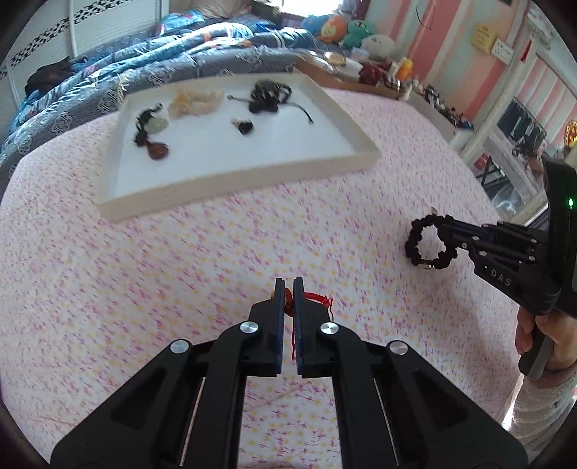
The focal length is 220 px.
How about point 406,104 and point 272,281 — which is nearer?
point 272,281

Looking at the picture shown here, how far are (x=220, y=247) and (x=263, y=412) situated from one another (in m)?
0.145

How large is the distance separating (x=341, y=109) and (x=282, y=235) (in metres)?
0.227

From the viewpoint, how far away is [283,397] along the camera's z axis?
137mm

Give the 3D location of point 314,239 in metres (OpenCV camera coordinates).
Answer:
(0.025, 0.009, 0.213)

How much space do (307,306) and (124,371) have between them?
16.4 centimetres

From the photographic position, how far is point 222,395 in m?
0.047

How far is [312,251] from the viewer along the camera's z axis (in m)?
0.206

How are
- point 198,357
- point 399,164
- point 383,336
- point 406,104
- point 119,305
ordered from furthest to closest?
point 406,104 > point 399,164 > point 383,336 > point 119,305 > point 198,357

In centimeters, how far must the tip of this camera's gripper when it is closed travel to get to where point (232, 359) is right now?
7.2

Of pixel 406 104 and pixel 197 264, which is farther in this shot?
pixel 406 104

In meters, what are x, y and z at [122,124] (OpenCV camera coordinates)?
(-0.237, -0.150, 0.225)

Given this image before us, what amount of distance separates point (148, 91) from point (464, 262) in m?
0.549

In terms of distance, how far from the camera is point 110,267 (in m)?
0.156

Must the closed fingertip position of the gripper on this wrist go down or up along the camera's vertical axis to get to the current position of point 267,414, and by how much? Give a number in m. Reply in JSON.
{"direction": "down", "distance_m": 0.106}

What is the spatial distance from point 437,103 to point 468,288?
0.691 meters

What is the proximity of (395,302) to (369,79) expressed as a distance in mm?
609

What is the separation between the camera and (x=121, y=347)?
0.125 metres

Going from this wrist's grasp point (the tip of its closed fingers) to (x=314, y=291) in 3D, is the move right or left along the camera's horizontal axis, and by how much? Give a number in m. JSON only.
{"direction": "right", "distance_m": 0.023}

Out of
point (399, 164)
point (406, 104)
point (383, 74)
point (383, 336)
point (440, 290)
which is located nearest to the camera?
point (383, 336)

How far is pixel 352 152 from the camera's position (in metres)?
0.296

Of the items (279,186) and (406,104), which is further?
(406,104)

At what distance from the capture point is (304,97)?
358 millimetres

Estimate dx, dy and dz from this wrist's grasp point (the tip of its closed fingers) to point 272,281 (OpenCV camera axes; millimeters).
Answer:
(-13, 9, 54)

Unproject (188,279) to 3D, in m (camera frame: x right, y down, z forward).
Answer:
(-0.084, 0.041, 0.170)

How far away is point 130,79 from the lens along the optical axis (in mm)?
404

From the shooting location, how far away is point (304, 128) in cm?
30.3
